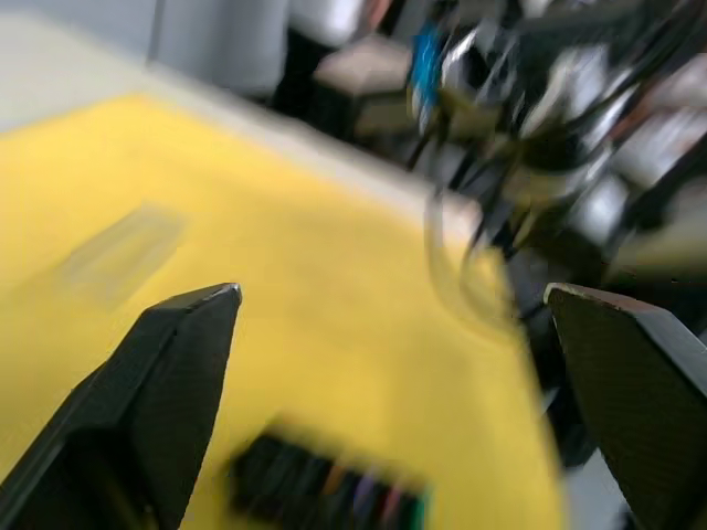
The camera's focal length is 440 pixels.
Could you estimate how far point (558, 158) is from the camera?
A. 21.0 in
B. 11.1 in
B

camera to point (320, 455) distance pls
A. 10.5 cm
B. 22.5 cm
B

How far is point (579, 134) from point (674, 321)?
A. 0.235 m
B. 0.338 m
A

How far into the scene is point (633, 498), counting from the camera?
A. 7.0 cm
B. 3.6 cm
A

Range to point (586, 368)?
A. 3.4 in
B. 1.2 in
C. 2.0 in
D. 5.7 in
A

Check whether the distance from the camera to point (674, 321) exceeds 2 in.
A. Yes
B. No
A

